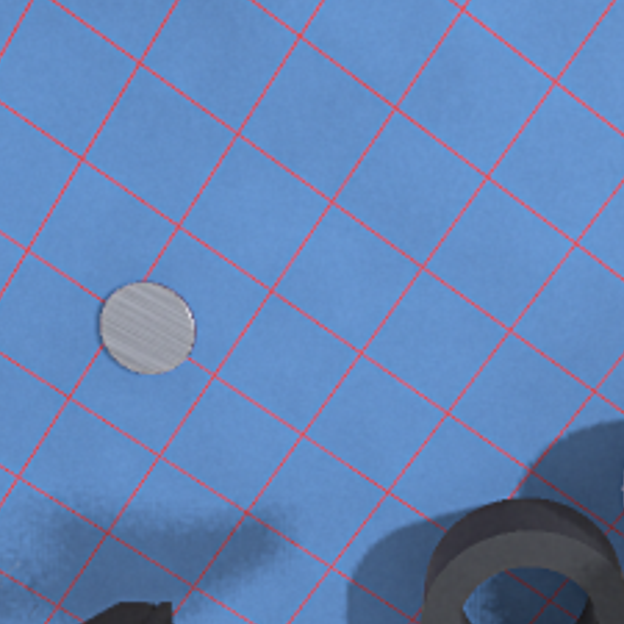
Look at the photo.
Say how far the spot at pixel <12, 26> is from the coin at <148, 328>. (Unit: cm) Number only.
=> 6.8
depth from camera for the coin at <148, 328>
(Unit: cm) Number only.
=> 20.7
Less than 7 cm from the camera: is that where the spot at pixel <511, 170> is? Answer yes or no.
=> No.
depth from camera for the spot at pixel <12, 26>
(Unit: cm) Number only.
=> 20.2
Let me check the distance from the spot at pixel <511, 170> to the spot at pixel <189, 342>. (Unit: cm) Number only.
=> 8.2
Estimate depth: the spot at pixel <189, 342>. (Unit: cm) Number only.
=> 20.6
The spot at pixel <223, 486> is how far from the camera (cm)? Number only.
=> 21.3
